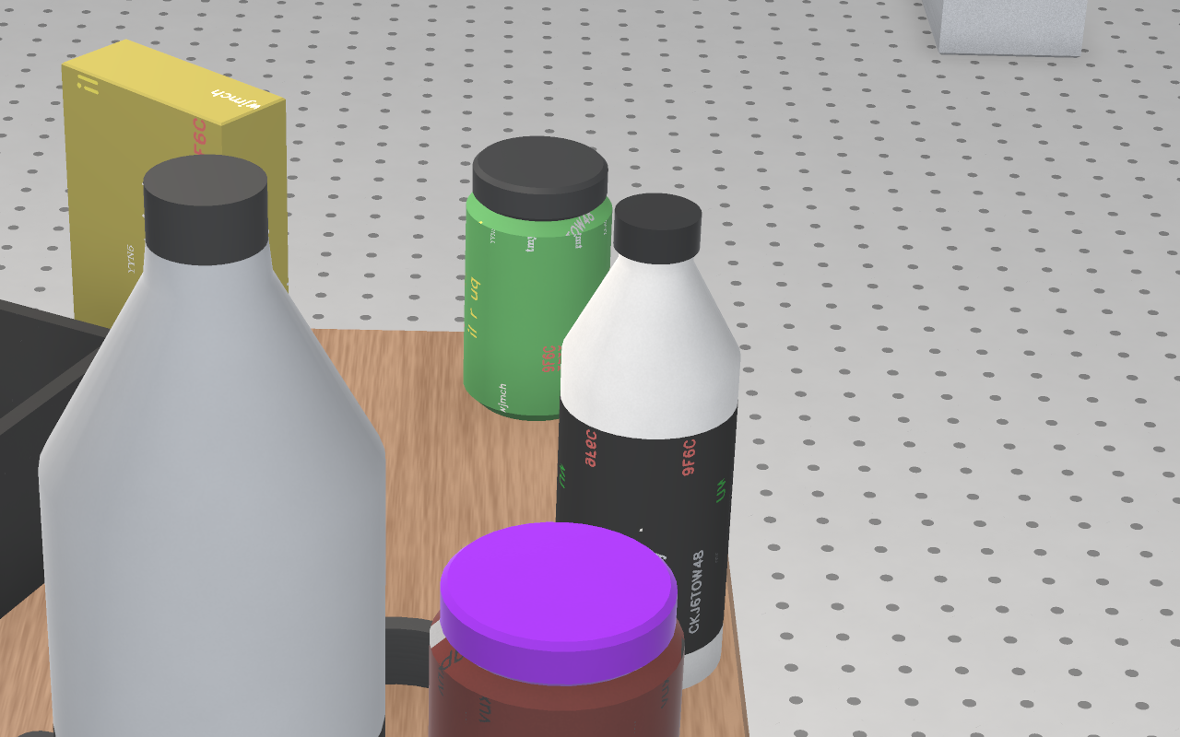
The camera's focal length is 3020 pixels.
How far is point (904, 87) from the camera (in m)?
3.650
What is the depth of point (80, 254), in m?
1.198
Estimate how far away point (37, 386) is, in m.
1.189
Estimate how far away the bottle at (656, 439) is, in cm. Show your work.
True size ≈ 6.2 cm
Endpoints: (559, 434), (735, 444)
Size in pixels = √((735 - 559)² + (444 - 434)²) = 176 px
Distance from the camera = focal length × true size / size in pixels = 3020 × 6.2 / 176 = 106.4 cm
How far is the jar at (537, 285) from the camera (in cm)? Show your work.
True size ≈ 11.8 cm
Endpoints: (535, 420), (540, 137)
Size in pixels = √((540 - 535)² + (420 - 137)²) = 283 px
Distance from the camera = focal length × true size / size in pixels = 3020 × 11.8 / 283 = 125.9 cm
